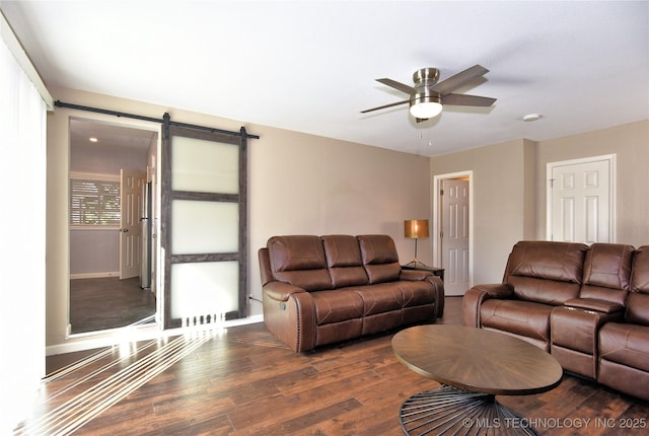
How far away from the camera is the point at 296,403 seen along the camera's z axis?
6.98ft

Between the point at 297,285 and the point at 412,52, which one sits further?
the point at 297,285

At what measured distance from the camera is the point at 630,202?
3.86 m

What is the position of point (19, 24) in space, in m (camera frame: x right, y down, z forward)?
(-1.95, -1.23, 2.02)

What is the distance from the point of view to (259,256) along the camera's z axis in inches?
143

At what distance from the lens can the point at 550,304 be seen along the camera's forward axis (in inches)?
118

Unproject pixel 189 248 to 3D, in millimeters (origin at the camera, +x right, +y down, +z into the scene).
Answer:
(-1534, 351, 3582)

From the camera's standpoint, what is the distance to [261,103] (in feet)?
11.0

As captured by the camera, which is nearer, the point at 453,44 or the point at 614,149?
the point at 453,44

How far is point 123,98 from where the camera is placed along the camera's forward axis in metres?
3.23

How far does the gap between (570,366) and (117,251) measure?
7.71 m

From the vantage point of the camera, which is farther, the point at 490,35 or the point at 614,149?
the point at 614,149

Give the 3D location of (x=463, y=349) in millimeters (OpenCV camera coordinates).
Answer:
(859, 809, 1946)

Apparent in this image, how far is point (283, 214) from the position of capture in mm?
4250

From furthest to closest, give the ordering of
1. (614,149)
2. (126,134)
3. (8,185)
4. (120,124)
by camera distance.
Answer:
(126,134) > (614,149) > (120,124) > (8,185)

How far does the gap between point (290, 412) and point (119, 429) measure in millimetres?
996

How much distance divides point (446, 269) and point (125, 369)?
4872 mm

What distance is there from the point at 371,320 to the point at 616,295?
2.13 meters

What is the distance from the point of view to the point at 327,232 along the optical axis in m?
4.64

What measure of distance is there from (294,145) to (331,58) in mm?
2017

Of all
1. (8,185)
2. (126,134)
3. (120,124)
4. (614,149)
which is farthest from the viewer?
(126,134)

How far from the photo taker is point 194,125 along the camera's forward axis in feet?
11.8

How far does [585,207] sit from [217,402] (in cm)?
492
